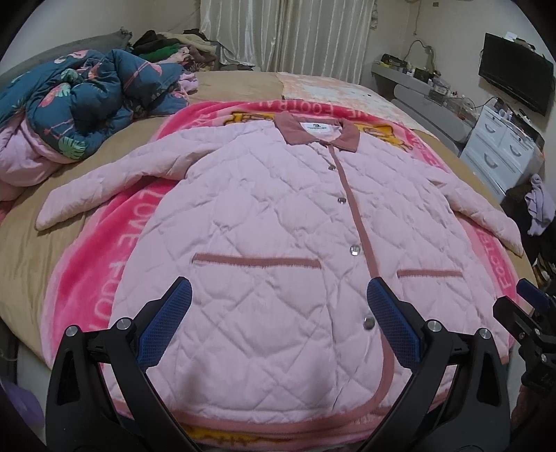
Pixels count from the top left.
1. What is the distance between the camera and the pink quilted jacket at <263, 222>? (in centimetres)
I'd estimate 28 cm.
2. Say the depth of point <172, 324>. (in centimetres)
Maybe 8 cm.
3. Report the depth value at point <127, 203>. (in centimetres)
Point <127, 203> sits about 30 cm away.
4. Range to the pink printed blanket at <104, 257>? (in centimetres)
Maybe 24 cm.
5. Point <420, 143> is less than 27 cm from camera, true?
No.
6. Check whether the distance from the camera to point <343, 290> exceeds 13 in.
No.
